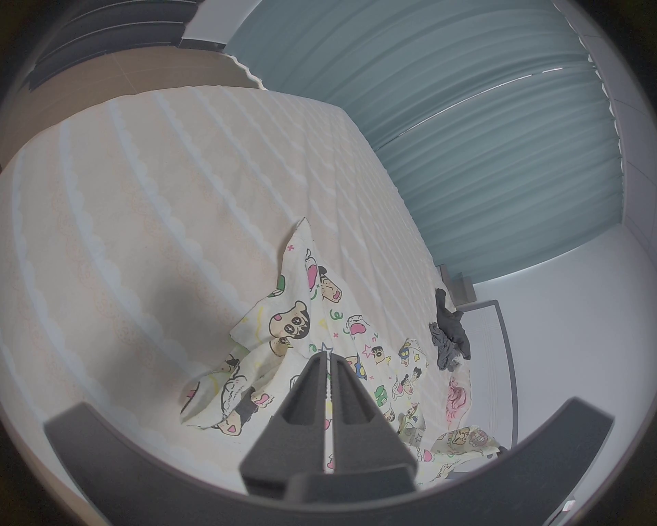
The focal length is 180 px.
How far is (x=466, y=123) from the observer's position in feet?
2.590

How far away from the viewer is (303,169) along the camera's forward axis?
1.099 ft

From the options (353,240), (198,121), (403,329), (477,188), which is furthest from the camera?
(477,188)

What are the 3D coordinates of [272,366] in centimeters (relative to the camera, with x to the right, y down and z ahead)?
(-5.4, 9.8, 15.0)

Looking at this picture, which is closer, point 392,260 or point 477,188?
point 392,260

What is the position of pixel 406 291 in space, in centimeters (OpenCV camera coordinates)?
(26.8, 9.6, 57.4)

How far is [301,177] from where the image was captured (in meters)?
0.323

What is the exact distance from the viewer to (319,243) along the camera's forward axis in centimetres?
30.0

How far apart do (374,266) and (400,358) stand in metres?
0.229

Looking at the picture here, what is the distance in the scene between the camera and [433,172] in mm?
1106

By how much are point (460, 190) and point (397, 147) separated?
585 millimetres

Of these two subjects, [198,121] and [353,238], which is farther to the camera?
[353,238]

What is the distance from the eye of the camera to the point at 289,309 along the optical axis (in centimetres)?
19.7

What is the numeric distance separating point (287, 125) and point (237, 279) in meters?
0.386

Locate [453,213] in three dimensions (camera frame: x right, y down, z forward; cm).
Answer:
(102.6, -41.1, 124.6)

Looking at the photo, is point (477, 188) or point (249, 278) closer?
point (249, 278)

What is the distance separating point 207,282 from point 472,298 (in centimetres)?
211.6

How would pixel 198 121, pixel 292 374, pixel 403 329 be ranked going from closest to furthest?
1. pixel 292 374
2. pixel 198 121
3. pixel 403 329

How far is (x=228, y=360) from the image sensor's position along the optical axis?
0.474 feet

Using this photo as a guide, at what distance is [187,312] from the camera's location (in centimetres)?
13.3

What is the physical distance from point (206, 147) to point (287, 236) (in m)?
0.179

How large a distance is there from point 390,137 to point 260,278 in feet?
4.424

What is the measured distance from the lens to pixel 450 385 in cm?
73.9
